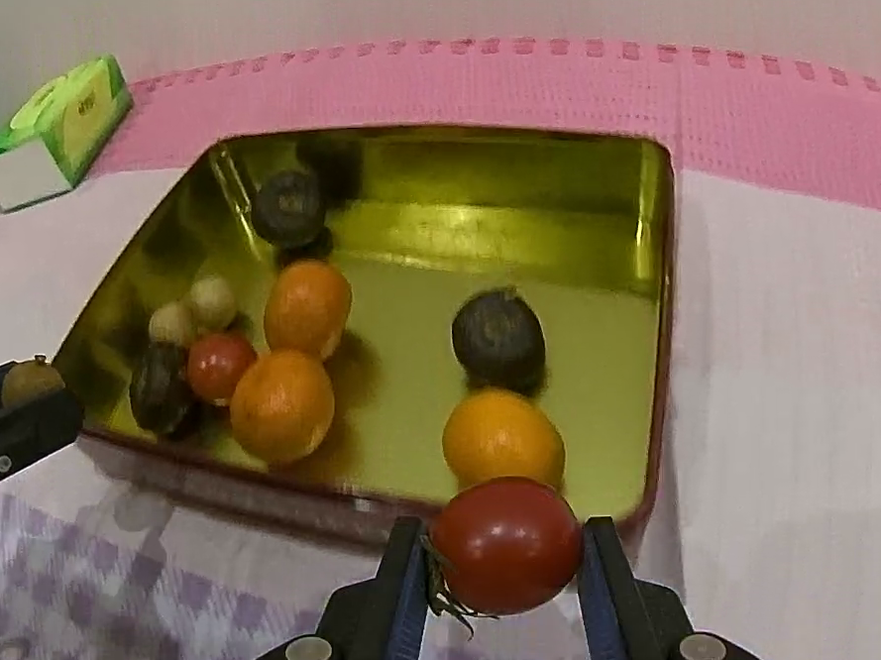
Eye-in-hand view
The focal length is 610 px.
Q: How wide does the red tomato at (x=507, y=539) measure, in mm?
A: 27
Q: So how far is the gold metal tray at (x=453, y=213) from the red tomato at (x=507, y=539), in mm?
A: 222
